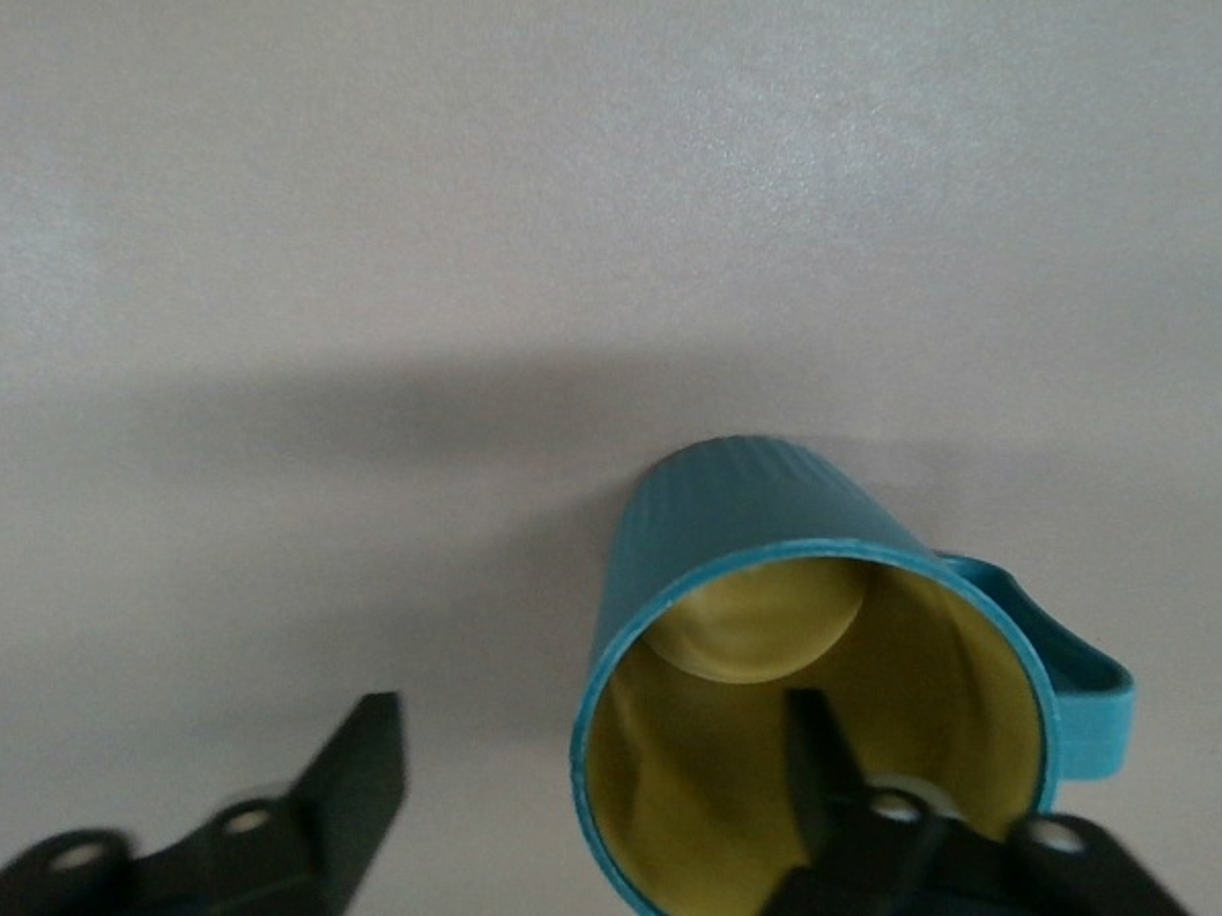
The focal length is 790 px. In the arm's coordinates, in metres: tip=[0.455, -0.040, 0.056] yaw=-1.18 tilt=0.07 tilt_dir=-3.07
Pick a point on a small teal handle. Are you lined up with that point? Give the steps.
Small teal handle: at (1096, 690)
Going straight down, the gripper lands at: (593, 717)
Gap right in the image: about 0.094 m
Gap up in the image: about 0.014 m
Image right, in the arm's axes = (cos(yaw), sin(yaw)) = (cos(-1.18), sin(-1.18)) = (0.381, -0.925)
Image up, in the arm's axes = (-sin(yaw), cos(yaw)) = (0.925, 0.381)
Move = gap right * image right + gap up * image up = 0.094 * (0.381, -0.925) + 0.014 * (0.925, 0.381) = (0.049, -0.082) m
Target = tip + move = (0.455, -0.040) + (0.049, -0.082) = (0.504, -0.122) m
Length of the move = sqrt(0.049^2 + (-0.082)^2) = 0.096 m
Lined up (within 0.02 m)? 0.096 >= 0.02, so no
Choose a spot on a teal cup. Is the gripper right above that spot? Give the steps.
Teal cup: at (710, 553)
Going straight down, the gripper lands at: (593, 717)
Gap right in the image: about 0.022 m
Gap up in the image: about 0.044 m
Image right, in the arm's axes = (cos(yaw), sin(yaw)) = (cos(-1.18), sin(-1.18)) = (0.381, -0.925)
Image up, in the arm's axes = (-sin(yaw), cos(yaw)) = (0.925, 0.381)
Move = gap right * image right + gap up * image up = 0.022 * (0.381, -0.925) + 0.044 * (0.925, 0.381) = (0.049, -0.004) m
Target = tip + move = (0.455, -0.040) + (0.049, -0.004) = (0.504, -0.044) m
Length of the move = sqrt(0.049^2 + (-0.004)^2) = 0.049 m
Lined up (within 0.02 m)? 0.049 >= 0.02, so no
